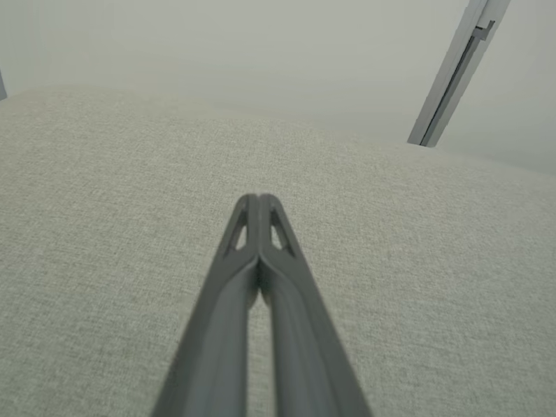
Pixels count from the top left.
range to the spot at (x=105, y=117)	14.4 in
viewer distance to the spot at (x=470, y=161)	17.0 in
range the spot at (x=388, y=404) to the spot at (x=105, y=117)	14.4 in
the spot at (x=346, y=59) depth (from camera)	26.5 in
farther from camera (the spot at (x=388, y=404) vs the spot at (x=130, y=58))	the spot at (x=130, y=58)
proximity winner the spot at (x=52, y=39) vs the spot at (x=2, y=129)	the spot at (x=2, y=129)
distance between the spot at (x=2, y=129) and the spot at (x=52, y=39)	22.6 in
